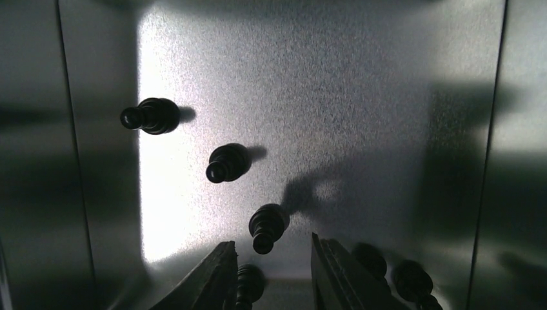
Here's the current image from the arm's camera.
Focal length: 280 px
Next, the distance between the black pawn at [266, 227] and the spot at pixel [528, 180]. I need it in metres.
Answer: 0.113 metres
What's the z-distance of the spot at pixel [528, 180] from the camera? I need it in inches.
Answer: 4.6 inches
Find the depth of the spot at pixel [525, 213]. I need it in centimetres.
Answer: 11.9 centimetres
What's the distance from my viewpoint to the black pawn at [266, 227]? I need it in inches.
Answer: 4.6 inches
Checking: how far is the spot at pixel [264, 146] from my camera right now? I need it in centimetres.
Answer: 12.2 centimetres
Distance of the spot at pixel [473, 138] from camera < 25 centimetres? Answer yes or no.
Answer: Yes
